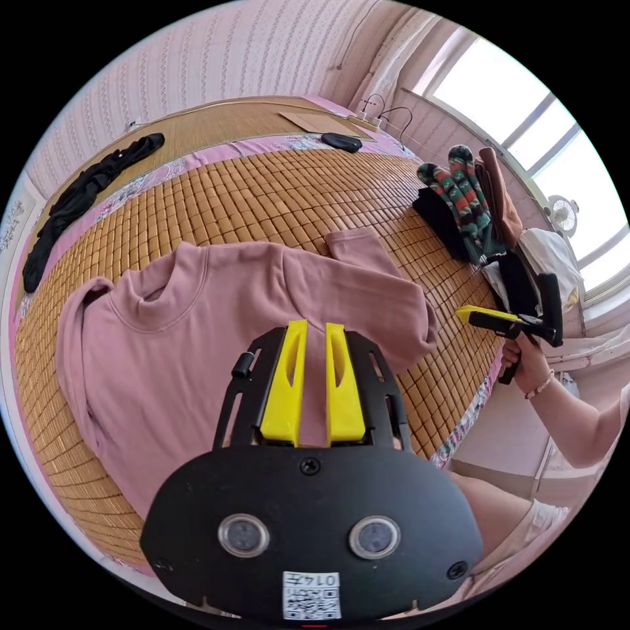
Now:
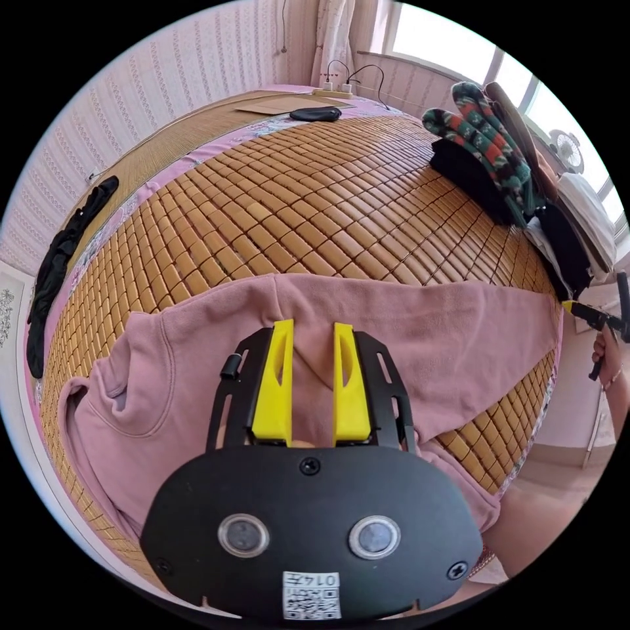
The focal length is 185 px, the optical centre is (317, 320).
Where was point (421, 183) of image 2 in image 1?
[399, 217]
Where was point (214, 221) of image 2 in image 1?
[250, 204]
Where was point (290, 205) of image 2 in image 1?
[303, 210]
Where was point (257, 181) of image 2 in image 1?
[285, 186]
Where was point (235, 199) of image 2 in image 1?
[267, 194]
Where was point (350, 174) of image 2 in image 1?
[348, 199]
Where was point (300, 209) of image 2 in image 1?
[308, 214]
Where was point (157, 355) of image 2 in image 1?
[192, 273]
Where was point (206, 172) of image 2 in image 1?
[248, 165]
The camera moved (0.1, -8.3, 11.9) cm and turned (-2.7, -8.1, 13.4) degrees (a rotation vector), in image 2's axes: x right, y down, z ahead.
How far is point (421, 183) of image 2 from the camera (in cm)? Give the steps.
Same point in image 1: (399, 217)
Lens distortion: too large to triangulate
Depth by eye ~ 27.6 cm
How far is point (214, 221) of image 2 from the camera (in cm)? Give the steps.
Same point in image 1: (250, 204)
Lens distortion: too large to triangulate
Depth by eye ~ 22.2 cm
